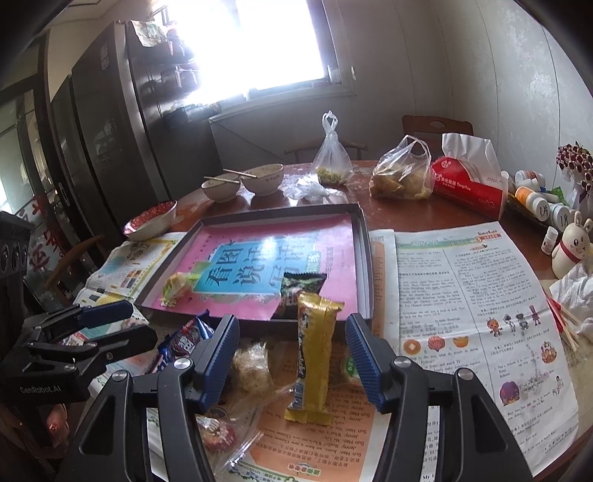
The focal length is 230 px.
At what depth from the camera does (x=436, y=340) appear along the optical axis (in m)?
0.188

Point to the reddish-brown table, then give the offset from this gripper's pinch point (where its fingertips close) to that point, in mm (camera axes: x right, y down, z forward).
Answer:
[408, 215], offset (208, -117, 246)

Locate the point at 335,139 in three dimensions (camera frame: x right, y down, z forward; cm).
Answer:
(9.9, -28.7, 48.6)

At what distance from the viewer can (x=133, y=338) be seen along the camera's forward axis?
0.112 meters

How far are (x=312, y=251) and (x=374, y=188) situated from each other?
0.237 m

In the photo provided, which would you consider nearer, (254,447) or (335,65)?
(254,447)

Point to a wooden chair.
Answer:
(437,126)

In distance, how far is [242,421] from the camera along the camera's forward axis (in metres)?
0.163

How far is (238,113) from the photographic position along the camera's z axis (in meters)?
1.174

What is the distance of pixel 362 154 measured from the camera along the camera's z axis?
1.193m

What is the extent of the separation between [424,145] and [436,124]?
0.814 m

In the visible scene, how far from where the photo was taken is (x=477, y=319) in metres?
0.188

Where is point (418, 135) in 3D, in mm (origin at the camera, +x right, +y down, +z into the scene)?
(637, -634, 906)

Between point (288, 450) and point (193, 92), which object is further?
point (193, 92)

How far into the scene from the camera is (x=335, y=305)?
0.185 m

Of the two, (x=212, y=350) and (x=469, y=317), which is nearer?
(x=212, y=350)

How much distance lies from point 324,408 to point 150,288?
0.936 ft

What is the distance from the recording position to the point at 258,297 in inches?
10.63

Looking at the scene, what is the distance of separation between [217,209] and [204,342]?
1.689 ft
